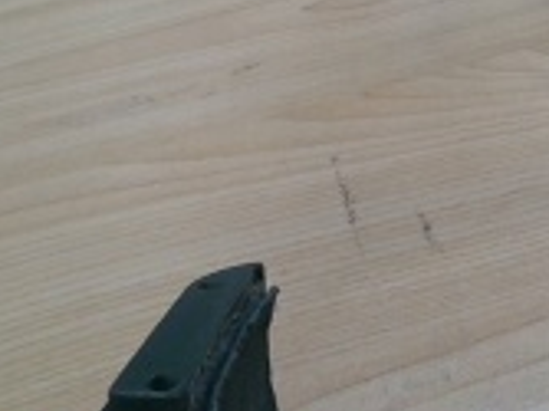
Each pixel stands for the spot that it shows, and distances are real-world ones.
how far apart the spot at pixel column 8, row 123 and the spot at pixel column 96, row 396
12.3 centimetres.
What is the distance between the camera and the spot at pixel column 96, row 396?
20.0 centimetres.
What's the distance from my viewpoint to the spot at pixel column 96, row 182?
25.2 centimetres.
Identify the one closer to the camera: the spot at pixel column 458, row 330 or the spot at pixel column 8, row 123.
The spot at pixel column 458, row 330.
